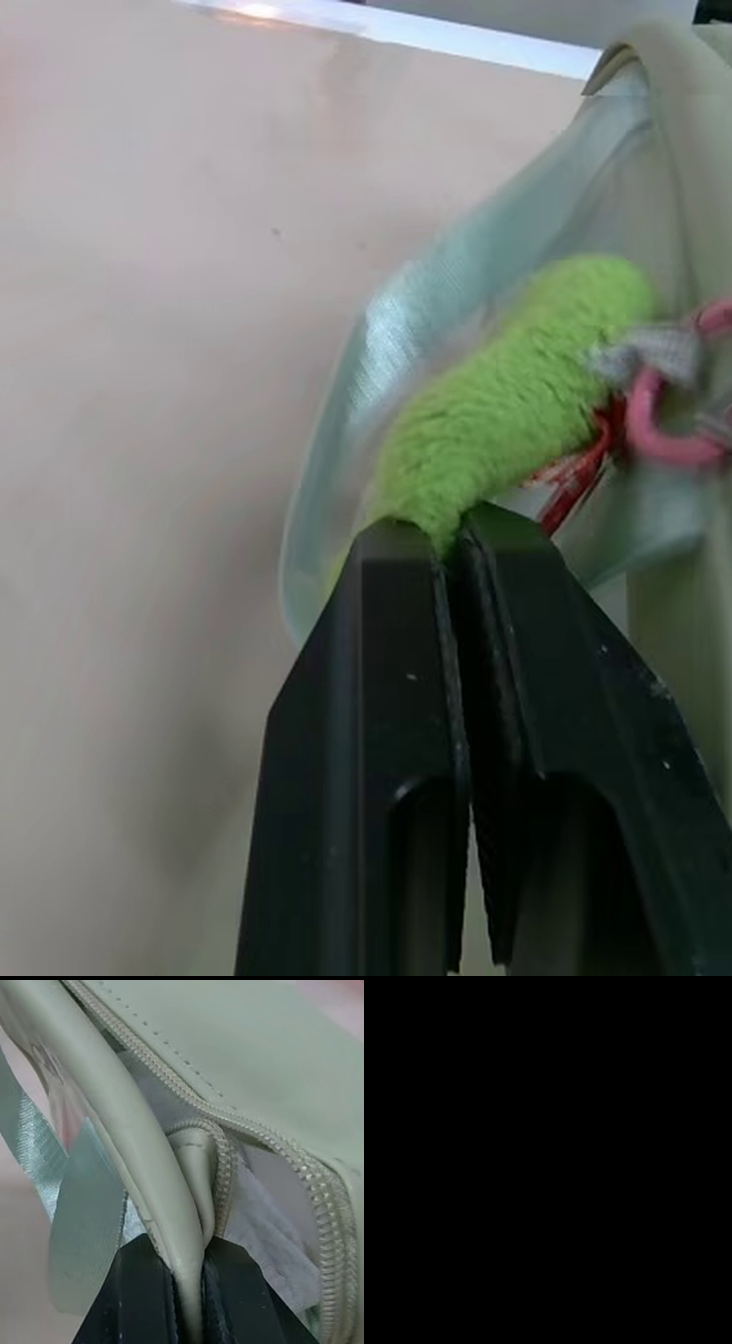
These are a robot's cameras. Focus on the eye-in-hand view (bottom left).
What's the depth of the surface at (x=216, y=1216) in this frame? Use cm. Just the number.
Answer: 9
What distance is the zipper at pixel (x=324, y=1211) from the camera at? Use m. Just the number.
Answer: 0.08
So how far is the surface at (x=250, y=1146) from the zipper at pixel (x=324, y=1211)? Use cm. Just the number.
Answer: 2
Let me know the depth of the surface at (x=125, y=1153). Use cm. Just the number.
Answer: 8
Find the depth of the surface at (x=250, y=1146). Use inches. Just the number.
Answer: 4
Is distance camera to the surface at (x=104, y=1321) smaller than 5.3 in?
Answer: yes
